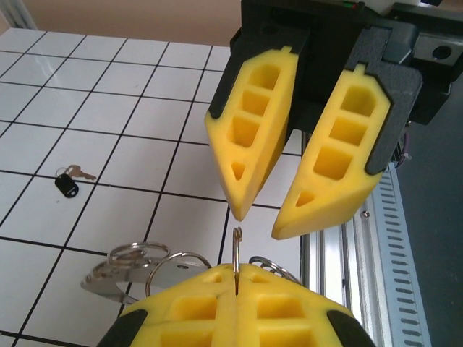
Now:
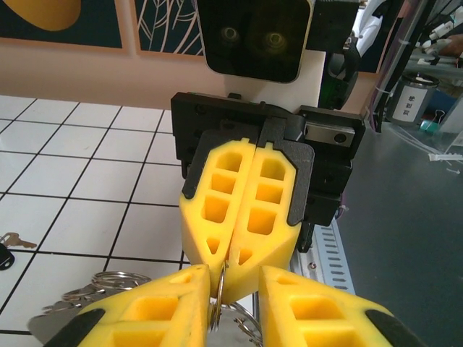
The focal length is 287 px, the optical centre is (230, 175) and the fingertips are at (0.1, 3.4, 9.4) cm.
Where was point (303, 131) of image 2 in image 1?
[412, 48]
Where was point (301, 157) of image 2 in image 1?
[401, 88]
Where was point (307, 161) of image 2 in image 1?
[409, 94]
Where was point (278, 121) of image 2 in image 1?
[378, 34]
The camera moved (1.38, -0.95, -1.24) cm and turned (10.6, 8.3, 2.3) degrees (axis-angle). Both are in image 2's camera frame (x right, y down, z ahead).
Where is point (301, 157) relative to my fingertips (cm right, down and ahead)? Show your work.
Same point in image 1: (401, 88)
Lens distortion: small
With the camera's turn undone = (401, 88) rotated by (-10.6, -8.3, -2.3) degrees = (342, 142)
Disparity in x = 342 - 301 = 41 px
Pixels from centre = 342 - 230 = 112 px
Depth = (focal length * move right - pixels from centre * move ahead) / disparity = (287 * 1.38 - 112 * (-1.24)) / 41 = (396.06 - (-138.88)) / 41 = 534.94 / 41 = 13.0 cm
Right of the camera = (x - centre x) * depth / focal length = (301 - 230) * 13.0 / 287 = 3.2 cm
Down from the camera = (y - centre y) * depth / focal length = (157 - 175) * 13.0 / 287 = -0.8 cm
From the fingertips = (right, down, depth) - fingertips = (3.2, -0.8, 13.0) - (0.1, 3.4, 9.4) = (3.1, -4.2, 3.6) cm
Would closing now pinch that exact spot? no
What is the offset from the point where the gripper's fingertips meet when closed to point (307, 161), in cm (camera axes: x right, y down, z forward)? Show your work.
Same point in image 1: (409, 94)
Lens distortion: small
With the camera's turn undone = (409, 94) rotated by (-10.6, -8.3, -2.3) degrees = (349, 147)
Disparity in x = 349 - 307 = 42 px
Pixels from centre = 349 - 230 = 119 px
Depth = (focal length * move right - pixels from centre * move ahead) / disparity = (287 * 1.38 - 119 * (-1.24)) / 42 = (396.06 - (-147.56)) / 42 = 543.62 / 42 = 12.9 cm
Right of the camera = (x - centre x) * depth / focal length = (307 - 230) * 12.9 / 287 = 3.5 cm
Down from the camera = (y - centre y) * depth / focal length = (161 - 175) * 12.9 / 287 = -0.6 cm
From the fingertips = (right, down, depth) - fingertips = (3.5, -0.6, 12.9) - (0.1, 3.4, 9.4) = (3.4, -4.0, 3.5) cm
Would closing now pinch that exact spot? no
